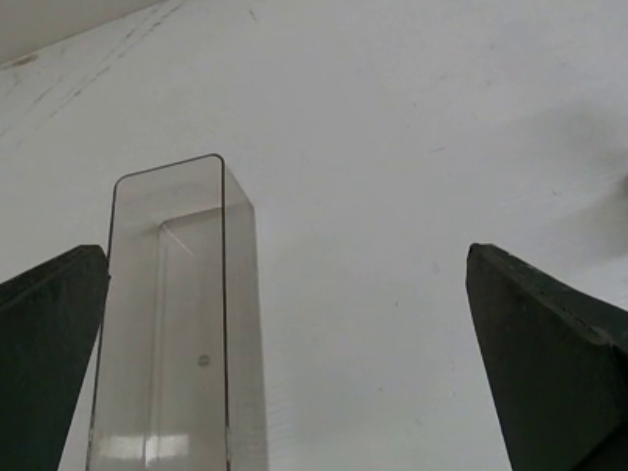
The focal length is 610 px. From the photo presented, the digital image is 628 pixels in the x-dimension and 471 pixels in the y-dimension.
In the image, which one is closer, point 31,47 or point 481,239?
point 481,239

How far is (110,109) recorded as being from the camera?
518 millimetres

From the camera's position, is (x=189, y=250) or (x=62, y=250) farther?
(x=62, y=250)

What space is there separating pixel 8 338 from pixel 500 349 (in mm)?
94

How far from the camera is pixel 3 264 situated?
46.8cm

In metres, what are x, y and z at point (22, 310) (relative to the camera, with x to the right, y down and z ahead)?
(-0.053, 0.013, 0.109)

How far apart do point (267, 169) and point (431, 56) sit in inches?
5.95

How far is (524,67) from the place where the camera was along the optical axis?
426mm

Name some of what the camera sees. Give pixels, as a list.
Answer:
- clear box (177, 352)

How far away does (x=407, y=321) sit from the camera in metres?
0.364

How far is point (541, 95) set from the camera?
41.1cm

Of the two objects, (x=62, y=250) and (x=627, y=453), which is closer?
(x=627, y=453)

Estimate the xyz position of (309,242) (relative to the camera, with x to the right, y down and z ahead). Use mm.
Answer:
(-3, 4, 406)

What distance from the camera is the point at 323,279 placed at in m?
0.391

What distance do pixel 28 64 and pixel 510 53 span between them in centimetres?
45.0

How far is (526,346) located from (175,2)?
1.774ft

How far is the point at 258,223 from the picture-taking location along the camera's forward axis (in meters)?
0.425

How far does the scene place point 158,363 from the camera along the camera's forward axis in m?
0.394
